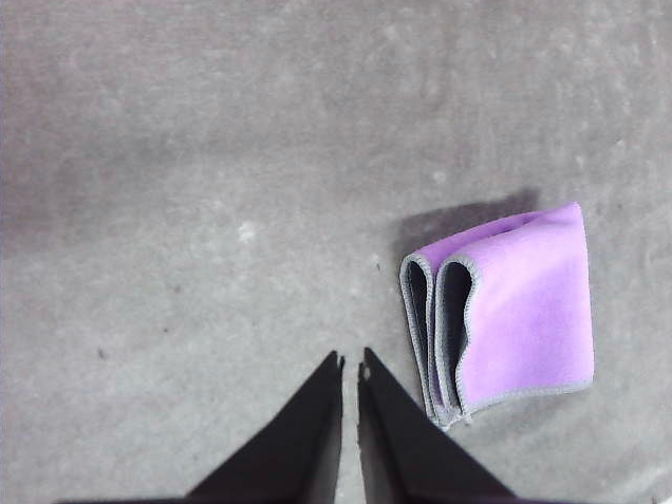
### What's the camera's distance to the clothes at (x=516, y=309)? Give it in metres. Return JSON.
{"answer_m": 0.302}

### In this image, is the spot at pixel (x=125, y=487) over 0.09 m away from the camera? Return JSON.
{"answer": true}

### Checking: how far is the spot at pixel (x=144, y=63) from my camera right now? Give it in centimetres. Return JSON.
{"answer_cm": 22.9}

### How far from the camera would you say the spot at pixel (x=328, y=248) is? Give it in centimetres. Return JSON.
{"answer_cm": 26.9}

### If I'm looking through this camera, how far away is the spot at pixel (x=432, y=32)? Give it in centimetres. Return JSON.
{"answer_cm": 29.5}

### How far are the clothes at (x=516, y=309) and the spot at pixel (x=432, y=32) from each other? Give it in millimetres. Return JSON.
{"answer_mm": 180}

